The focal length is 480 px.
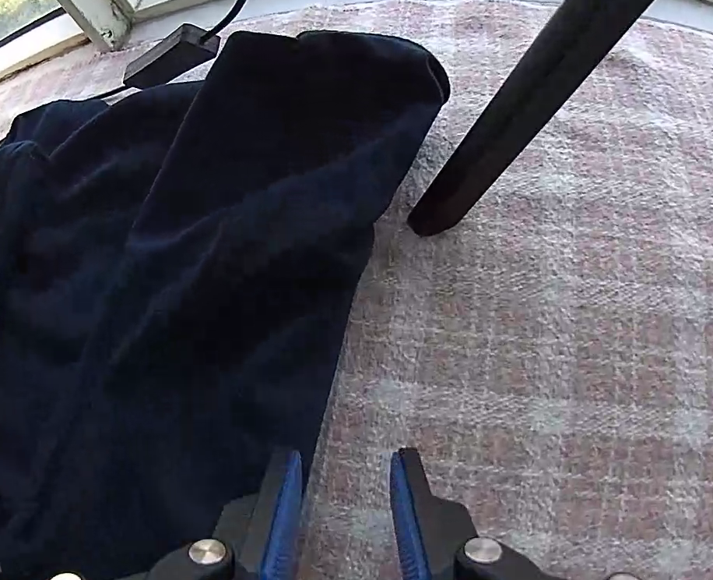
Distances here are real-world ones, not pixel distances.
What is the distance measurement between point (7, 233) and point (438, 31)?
23.2 centimetres

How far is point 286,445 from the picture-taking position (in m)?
0.137

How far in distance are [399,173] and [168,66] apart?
16.2 cm

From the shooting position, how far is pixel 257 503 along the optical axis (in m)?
0.097

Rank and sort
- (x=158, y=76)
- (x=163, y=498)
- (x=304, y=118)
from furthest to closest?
1. (x=158, y=76)
2. (x=304, y=118)
3. (x=163, y=498)

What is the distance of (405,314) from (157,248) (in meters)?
0.090

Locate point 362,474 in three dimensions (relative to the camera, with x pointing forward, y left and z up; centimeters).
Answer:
(13.7, -0.2, -5.5)

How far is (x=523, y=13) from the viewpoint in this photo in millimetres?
198

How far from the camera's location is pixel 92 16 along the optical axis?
27.0cm

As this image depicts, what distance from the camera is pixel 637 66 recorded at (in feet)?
0.567

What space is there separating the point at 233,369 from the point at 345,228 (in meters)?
0.057

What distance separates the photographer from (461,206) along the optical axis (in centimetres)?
15.0

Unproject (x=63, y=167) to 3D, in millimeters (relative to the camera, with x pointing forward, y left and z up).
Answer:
(199, 143, 63)

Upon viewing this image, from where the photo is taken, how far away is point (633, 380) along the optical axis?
128 mm

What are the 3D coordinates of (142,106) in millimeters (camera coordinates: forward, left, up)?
(195, 98, 87)

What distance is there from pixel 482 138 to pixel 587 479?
0.103 m

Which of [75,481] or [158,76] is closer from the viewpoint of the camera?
[75,481]

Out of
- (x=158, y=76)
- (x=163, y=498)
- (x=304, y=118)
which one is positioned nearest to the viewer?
(x=163, y=498)

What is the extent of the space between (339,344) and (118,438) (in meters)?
0.084

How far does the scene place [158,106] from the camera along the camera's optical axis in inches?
7.66

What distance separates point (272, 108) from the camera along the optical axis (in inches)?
6.67
